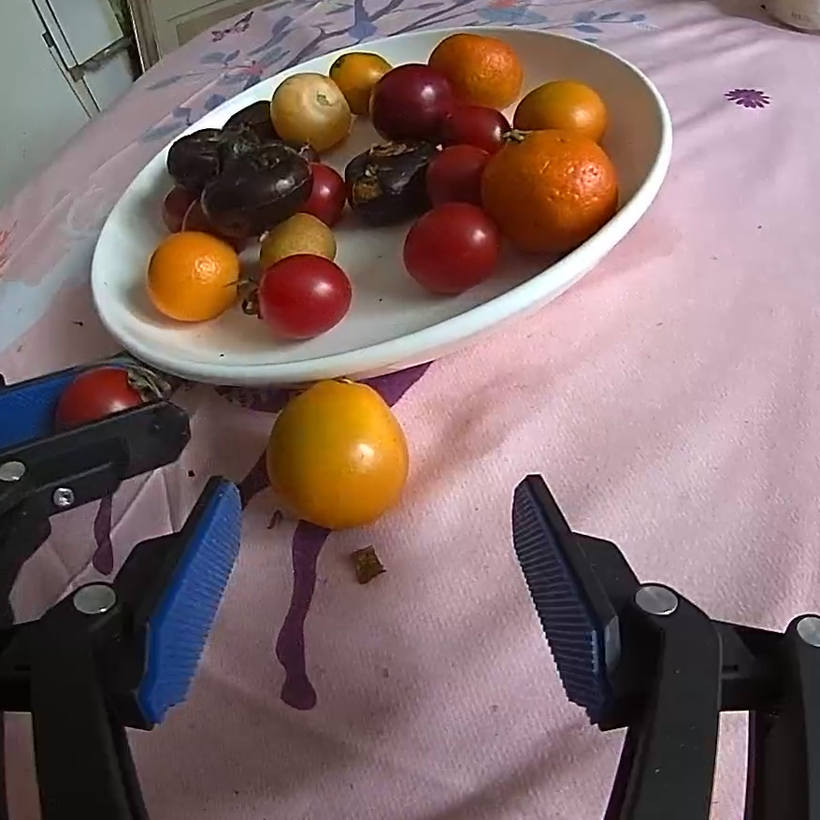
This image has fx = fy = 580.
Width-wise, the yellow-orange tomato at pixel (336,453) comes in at four centimetres.
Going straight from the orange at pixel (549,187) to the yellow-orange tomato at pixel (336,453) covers ten centimetres.
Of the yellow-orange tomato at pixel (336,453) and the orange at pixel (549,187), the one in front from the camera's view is the yellow-orange tomato.
